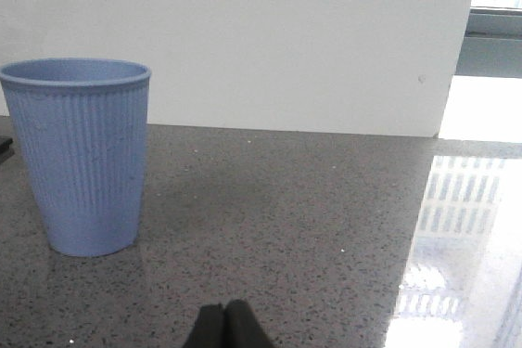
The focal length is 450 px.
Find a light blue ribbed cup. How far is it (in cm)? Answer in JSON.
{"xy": [76, 153], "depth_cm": 24.1}
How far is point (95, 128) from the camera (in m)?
0.237
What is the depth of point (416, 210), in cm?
36.8
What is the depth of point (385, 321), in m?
0.240
